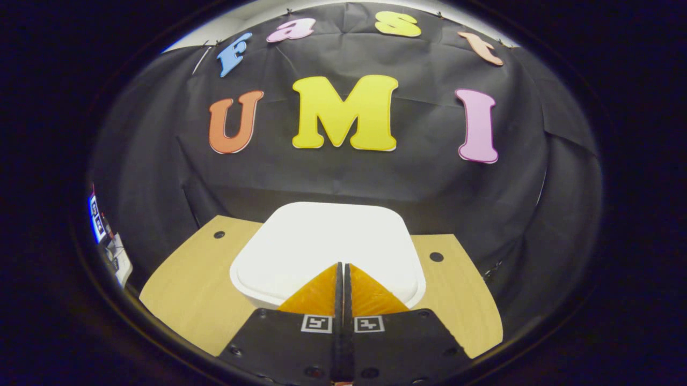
**Question:** the depth at the point at (x=253, y=150)?
**Answer:** Roughly 0.561 meters from the viewpoint.

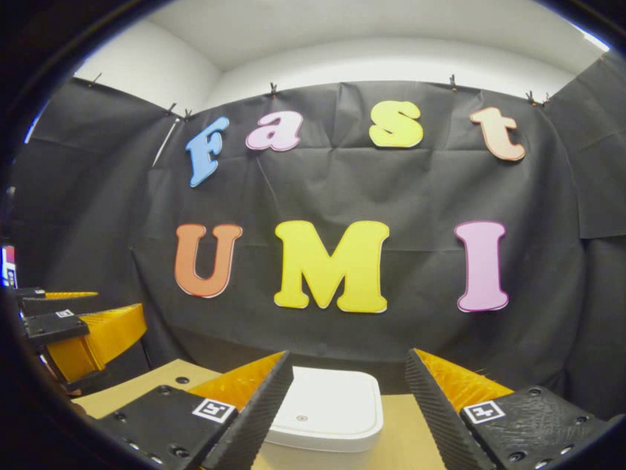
**Question:** the depth at the point at (x=263, y=246)?
**Answer:** Roughly 0.761 meters from the viewpoint.

